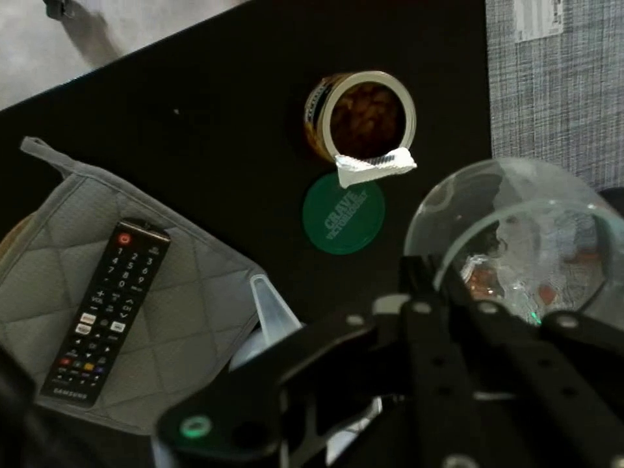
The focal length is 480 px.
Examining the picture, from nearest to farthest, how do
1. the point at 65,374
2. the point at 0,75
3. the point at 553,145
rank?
the point at 0,75 < the point at 65,374 < the point at 553,145

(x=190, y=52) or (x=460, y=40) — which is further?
(x=460, y=40)

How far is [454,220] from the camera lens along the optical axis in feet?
0.559

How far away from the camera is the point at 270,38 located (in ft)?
1.363

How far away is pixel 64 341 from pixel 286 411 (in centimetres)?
37.2

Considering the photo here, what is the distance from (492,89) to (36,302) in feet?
1.549

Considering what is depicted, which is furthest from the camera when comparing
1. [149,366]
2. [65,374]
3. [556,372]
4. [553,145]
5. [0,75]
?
[553,145]

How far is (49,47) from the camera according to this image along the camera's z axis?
1.249 ft

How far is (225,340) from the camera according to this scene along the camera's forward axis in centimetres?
47.1

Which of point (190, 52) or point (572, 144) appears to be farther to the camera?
point (572, 144)

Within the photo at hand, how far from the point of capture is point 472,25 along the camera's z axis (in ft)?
1.511

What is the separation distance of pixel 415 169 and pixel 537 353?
40.8 cm

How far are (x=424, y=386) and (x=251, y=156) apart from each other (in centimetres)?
37.3

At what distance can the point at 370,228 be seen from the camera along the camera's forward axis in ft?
1.625

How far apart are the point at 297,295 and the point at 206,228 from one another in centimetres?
11.8

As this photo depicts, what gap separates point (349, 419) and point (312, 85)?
0.367m

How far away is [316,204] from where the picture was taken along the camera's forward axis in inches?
18.56

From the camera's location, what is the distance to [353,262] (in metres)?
0.504

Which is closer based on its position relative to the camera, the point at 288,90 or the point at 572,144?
the point at 288,90

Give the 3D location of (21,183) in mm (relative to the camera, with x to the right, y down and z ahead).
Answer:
(-230, -40, 392)

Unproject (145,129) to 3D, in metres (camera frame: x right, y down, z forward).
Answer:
(-0.139, -0.088, 0.409)

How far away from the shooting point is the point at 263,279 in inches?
17.87

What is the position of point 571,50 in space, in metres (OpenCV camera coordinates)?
(0.280, -0.198, 0.499)
